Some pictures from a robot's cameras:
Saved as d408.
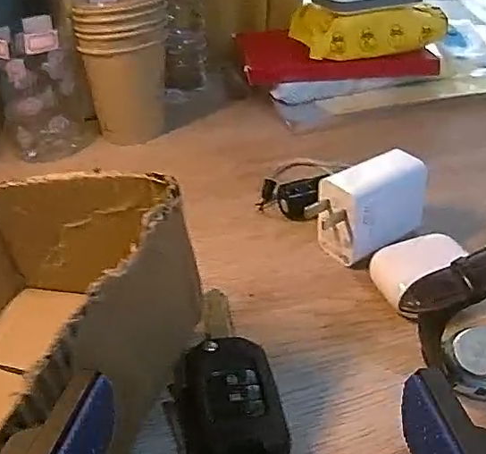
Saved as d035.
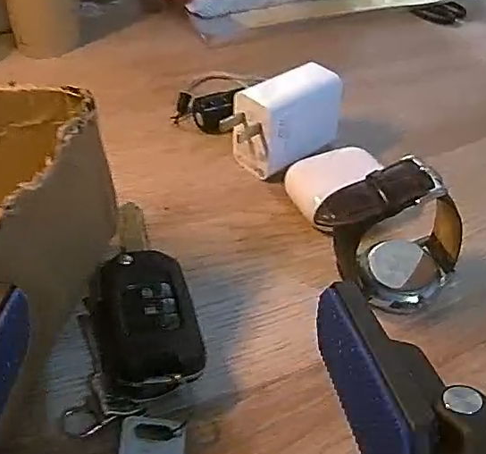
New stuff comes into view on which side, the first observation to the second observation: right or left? right
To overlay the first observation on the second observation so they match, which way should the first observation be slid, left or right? left
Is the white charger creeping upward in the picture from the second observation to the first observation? no
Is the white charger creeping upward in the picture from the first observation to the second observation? yes
